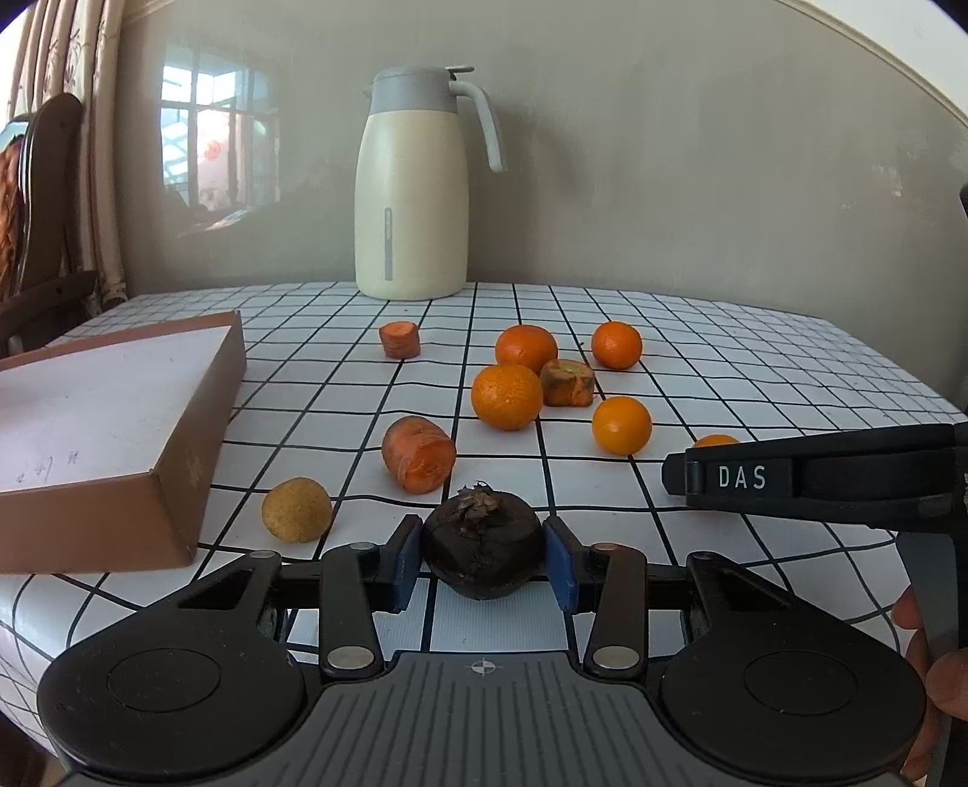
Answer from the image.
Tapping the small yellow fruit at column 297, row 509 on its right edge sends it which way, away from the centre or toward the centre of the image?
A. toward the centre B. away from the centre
B. away from the centre
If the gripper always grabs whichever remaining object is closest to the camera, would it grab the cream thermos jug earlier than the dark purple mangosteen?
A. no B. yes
A. no
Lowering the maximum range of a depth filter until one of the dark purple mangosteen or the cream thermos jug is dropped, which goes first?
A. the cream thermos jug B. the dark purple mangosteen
A. the cream thermos jug
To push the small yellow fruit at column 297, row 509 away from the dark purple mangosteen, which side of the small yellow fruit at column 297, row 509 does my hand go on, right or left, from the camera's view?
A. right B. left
A. right
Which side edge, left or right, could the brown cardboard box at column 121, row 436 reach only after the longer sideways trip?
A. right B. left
A. right
